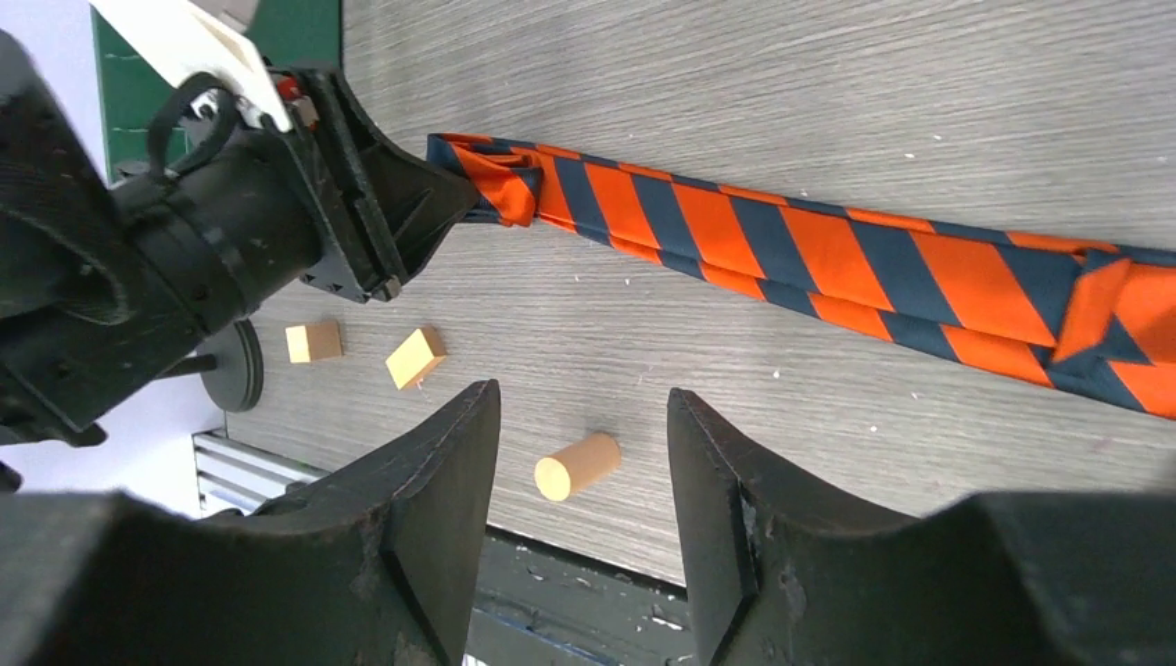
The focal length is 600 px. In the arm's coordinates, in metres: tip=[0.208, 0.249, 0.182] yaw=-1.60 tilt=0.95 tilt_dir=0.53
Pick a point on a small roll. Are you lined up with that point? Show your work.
Small roll: at (573, 468)
Where the gripper would land if lowered straight down: (797, 337)
Gap right in the image ≈ -0.101 m
Gap up in the image ≈ -0.074 m
Image right, in the arm's axes = (cos(yaw), sin(yaw)) = (cos(-1.60), sin(-1.60)) = (-0.029, -1.000)
Image up, in the arm's axes = (-sin(yaw), cos(yaw)) = (1.000, -0.029)
Move = gap right × image right + gap up × image up = -0.101 × (-0.029, -1.000) + (-0.074) × (1.000, -0.029) = (-0.071, 0.103) m
Target = tip + move = (0.208, 0.249) + (-0.071, 0.103) = (0.137, 0.352) m
Length of the move = √((-0.071)² + 0.103²) = 0.125 m
Lined up (within 0.02 m)? 0.125 ≥ 0.02, so no
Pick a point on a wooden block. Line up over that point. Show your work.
Wooden block: at (418, 354)
Where the gripper would land if lowered straight down: (797, 337)
Gap right in the image ≈ -0.259 m
Gap up in the image ≈ -0.032 m
Image right, in the arm's axes = (cos(yaw), sin(yaw)) = (cos(-1.60), sin(-1.60)) = (-0.029, -1.000)
Image up, in the arm's axes = (-sin(yaw), cos(yaw)) = (1.000, -0.029)
Move = gap right × image right + gap up × image up = -0.259 × (-0.029, -1.000) + (-0.032) × (1.000, -0.029) = (-0.024, 0.260) m
Target = tip + move = (0.208, 0.249) + (-0.024, 0.260) = (0.184, 0.509) m
Length of the move = √((-0.024)² + 0.260²) = 0.261 m
Lined up before moving (within 0.02 m)? 0.261 ≥ 0.02, so no
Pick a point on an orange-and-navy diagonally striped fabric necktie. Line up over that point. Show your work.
Orange-and-navy diagonally striped fabric necktie: at (1039, 308)
Where the gripper would land if lowered straight down: (797, 337)
Gap right in the image ≈ 0.092 m
Gap up in the image ≈ 0.019 m
Image right, in the arm's axes = (cos(yaw), sin(yaw)) = (cos(-1.60), sin(-1.60)) = (-0.029, -1.000)
Image up, in the arm's axes = (-sin(yaw), cos(yaw)) = (1.000, -0.029)
Move = gap right × image right + gap up × image up = 0.092 × (-0.029, -1.000) + 0.019 × (1.000, -0.029) = (0.016, -0.093) m
Target = tip + move = (0.208, 0.249) + (0.016, -0.093) = (0.224, 0.156) m
Length of the move = √(0.016² + (-0.093)²) = 0.094 m
Lined up before moving (within 0.02 m)? 0.094 ≥ 0.02, so no
